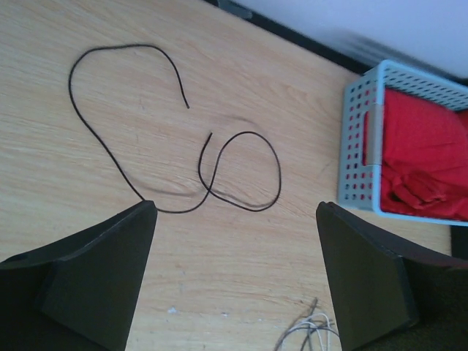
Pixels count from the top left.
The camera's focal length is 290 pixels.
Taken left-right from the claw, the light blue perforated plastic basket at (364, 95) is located 18.8 centimeters right.
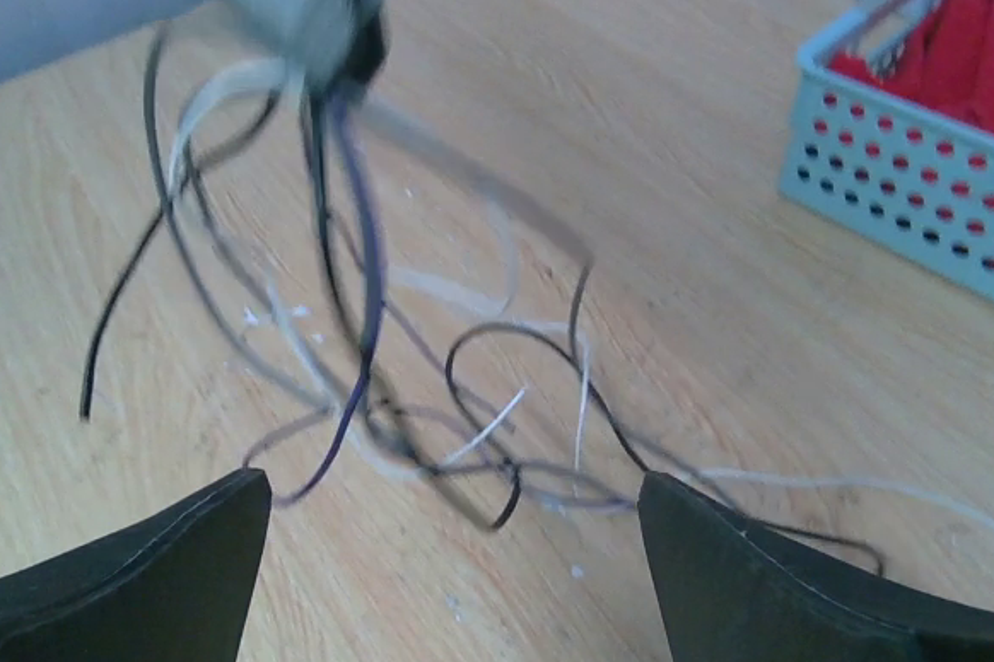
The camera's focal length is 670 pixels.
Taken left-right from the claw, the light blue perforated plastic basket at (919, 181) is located 22.7 centimeters right.
